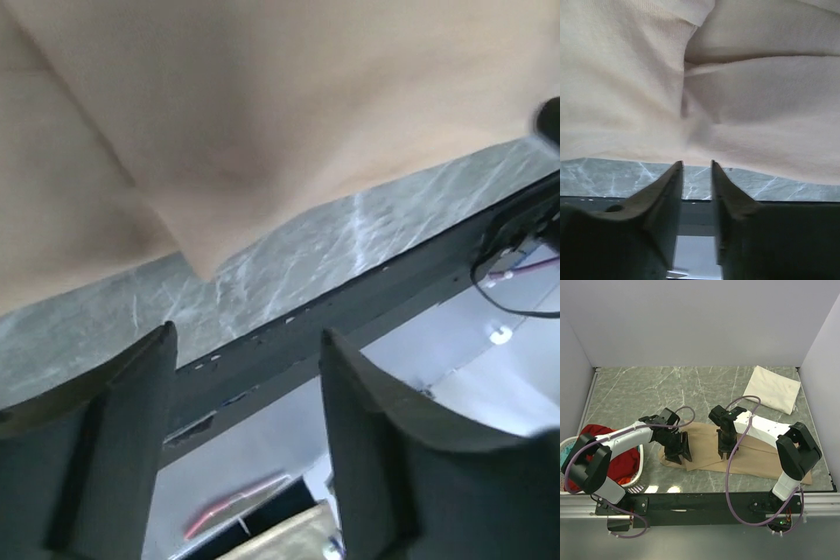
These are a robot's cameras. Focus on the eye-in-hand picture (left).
Operator: Along the approach direction, how far must the gripper still advance to reach the tan t-shirt at [243, 117]? Answer in a sentence.
Robot: The fingertips would draw level with the tan t-shirt at [243, 117] after a forward move of 5.4 centimeters.
